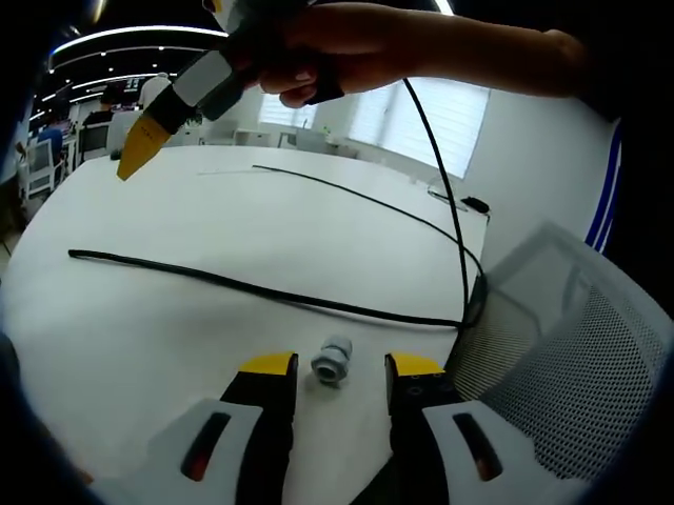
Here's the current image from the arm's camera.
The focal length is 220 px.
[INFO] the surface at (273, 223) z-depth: 30.6 cm
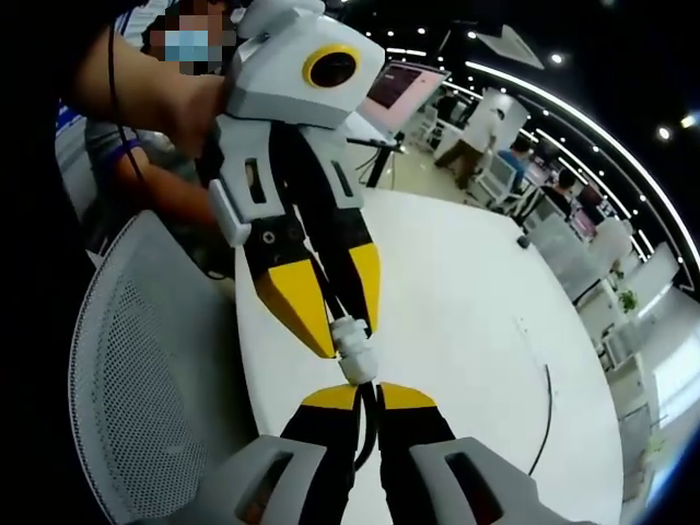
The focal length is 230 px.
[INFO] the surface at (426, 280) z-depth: 44.9 cm
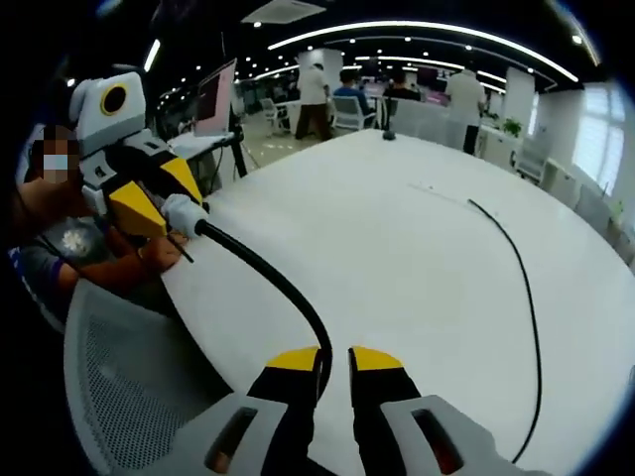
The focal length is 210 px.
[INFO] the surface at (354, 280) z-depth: 29.9 cm
